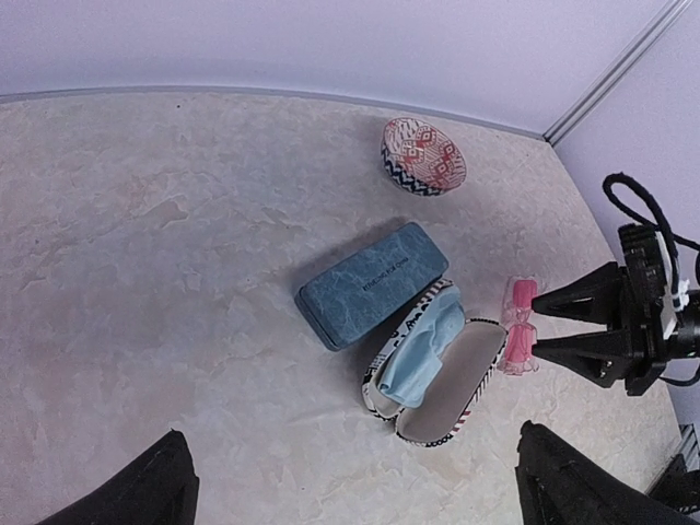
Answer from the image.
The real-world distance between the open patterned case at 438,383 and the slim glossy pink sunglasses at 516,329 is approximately 139 millimetres.
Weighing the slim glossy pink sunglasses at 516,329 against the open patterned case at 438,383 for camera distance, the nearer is the open patterned case.
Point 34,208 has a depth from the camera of 289 millimetres.
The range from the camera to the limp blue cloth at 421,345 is 351 millimetres.
